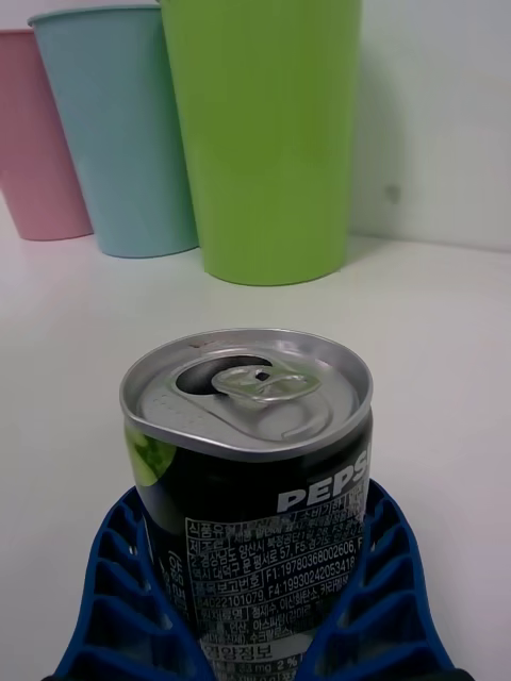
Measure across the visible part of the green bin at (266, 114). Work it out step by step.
Actual size ≈ 14.0 cm
Opposite edges: (184, 142), (350, 142)
Apparent size = 350 - 184 = 166 px
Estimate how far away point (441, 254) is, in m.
0.417
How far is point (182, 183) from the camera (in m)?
0.439
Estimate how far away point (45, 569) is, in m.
0.168
